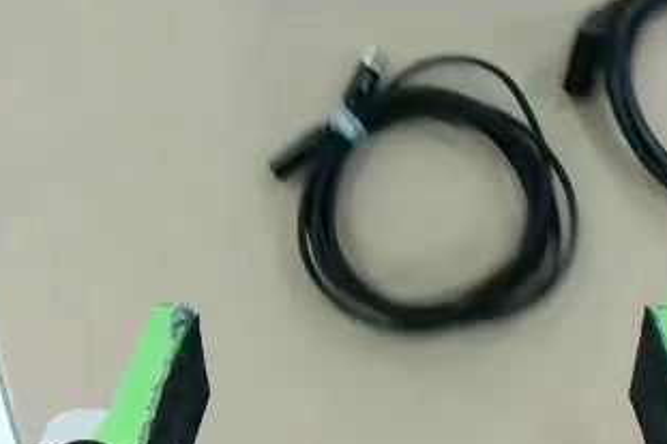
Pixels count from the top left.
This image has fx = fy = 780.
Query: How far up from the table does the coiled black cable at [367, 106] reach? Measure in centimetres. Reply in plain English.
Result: It's 2.2 centimetres tall.
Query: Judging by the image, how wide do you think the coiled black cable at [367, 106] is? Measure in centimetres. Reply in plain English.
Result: Probably around 13.6 centimetres.
